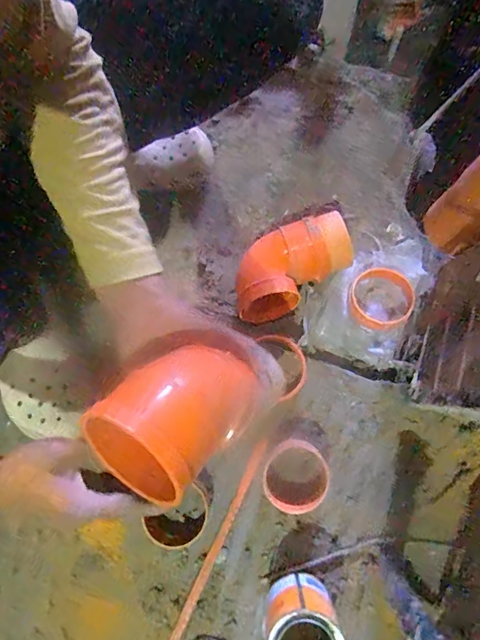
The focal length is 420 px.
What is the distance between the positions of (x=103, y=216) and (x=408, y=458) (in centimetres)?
48.1

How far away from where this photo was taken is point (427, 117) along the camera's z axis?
70.4cm

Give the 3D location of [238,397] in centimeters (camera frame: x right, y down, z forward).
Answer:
(-0.1, 7.2, 38.8)

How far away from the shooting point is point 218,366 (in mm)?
379

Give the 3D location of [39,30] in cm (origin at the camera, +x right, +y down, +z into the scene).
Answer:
(-14.6, -21.0, 30.3)

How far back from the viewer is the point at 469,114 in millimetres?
647

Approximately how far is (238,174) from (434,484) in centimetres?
53.9

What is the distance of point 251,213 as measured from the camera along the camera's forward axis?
663 millimetres

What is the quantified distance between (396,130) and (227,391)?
0.594m

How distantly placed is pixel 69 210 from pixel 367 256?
0.439 m

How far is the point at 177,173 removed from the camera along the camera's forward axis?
64.1 centimetres

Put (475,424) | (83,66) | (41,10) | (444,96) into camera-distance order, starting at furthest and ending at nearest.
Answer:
(444,96), (475,424), (83,66), (41,10)

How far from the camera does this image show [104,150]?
347 mm

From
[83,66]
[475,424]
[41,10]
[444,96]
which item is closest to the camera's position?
[41,10]

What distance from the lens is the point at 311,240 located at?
565mm

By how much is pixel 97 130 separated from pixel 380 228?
46.4 cm

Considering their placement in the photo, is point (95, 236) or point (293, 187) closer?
point (95, 236)

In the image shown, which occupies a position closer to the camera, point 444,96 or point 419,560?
point 419,560

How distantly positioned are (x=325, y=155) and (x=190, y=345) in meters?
0.461

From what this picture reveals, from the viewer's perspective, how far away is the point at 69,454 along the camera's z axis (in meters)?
0.530

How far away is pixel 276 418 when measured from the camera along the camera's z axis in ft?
1.900

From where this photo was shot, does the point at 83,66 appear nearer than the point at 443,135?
Yes

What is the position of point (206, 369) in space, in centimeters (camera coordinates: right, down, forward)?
(-3.1, 4.5, 37.9)
